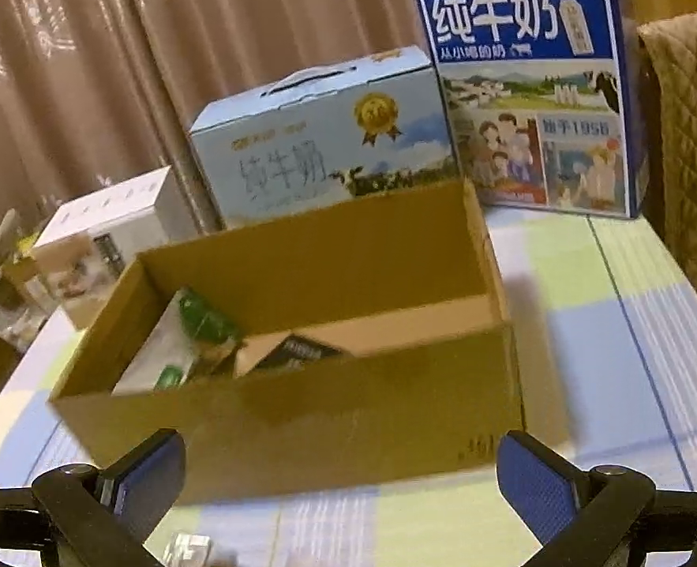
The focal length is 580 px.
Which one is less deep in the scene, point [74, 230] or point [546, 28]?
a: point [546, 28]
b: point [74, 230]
a: point [546, 28]
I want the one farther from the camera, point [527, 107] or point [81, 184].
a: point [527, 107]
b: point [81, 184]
b: point [81, 184]
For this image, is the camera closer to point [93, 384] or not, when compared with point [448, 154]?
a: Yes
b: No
a: Yes
